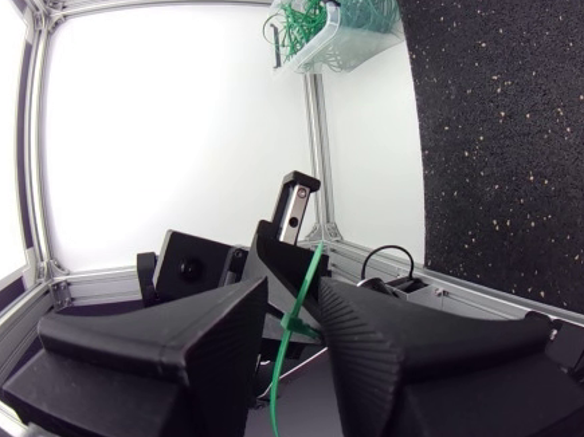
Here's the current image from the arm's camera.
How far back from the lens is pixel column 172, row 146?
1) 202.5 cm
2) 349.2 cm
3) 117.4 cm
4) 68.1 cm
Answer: 4
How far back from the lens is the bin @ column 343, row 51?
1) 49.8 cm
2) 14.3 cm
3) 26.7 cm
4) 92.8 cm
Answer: 1
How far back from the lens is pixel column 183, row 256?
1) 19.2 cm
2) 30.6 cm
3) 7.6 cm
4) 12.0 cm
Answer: 1
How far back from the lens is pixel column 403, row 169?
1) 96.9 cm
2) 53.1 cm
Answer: 2
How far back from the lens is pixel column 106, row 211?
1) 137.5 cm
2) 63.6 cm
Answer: 2
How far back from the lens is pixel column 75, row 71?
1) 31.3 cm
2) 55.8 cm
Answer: 2
